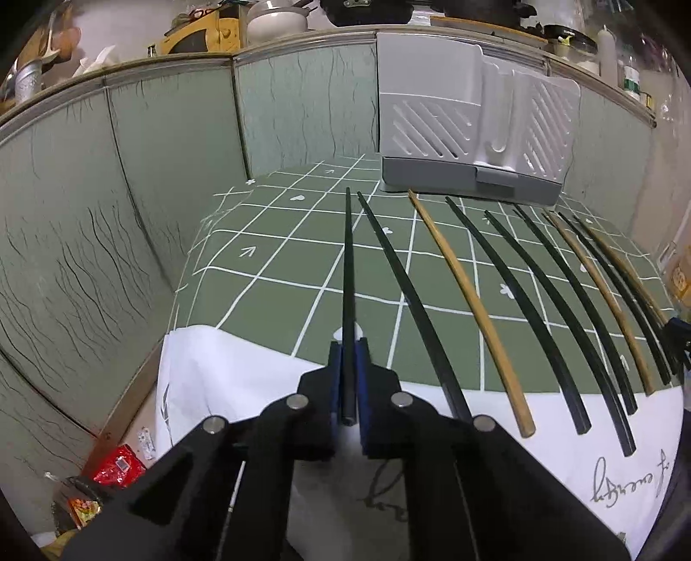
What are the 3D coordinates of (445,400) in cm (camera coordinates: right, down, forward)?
(4.5, 5.1, 10.6)

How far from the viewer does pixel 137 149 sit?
1.305 ft

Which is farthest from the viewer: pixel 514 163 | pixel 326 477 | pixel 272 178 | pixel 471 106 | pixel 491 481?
pixel 272 178

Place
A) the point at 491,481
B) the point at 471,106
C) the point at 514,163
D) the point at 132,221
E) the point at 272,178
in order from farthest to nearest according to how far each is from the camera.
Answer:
1. the point at 132,221
2. the point at 272,178
3. the point at 514,163
4. the point at 471,106
5. the point at 491,481

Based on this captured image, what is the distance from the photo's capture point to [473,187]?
25.6 cm

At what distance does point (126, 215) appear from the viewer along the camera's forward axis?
16.73 inches

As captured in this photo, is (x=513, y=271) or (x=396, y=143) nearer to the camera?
(x=513, y=271)

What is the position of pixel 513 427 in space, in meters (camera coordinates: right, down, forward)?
(0.076, 0.064, 0.091)

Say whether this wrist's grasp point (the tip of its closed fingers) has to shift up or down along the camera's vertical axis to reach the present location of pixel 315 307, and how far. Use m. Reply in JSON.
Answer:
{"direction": "up", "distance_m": 0.023}

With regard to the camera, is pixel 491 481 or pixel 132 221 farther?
pixel 132 221

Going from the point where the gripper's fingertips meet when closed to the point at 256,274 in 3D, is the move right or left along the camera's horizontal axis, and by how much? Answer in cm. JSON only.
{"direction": "left", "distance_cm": 6.2}

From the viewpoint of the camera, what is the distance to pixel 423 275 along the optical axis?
171 mm

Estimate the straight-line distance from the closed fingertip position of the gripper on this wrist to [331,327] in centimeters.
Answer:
1.9

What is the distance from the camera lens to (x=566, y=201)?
0.297 metres

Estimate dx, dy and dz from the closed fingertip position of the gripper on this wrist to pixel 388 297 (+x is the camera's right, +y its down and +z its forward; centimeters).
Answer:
(2.6, -2.8, 2.7)

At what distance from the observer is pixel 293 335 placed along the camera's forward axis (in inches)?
5.40

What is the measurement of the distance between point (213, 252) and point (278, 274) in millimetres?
71

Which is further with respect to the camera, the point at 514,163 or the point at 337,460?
the point at 514,163

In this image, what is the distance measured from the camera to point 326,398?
3.23 inches

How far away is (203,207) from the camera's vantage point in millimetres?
670

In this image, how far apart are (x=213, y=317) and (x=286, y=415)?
102 mm

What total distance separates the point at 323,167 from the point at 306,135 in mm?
433

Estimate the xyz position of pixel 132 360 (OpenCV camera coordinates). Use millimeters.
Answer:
(-530, 182, 485)

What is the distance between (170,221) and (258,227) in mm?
514

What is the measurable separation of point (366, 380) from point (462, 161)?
0.842 feet

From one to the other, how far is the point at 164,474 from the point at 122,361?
654mm

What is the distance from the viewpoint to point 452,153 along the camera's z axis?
0.791 ft
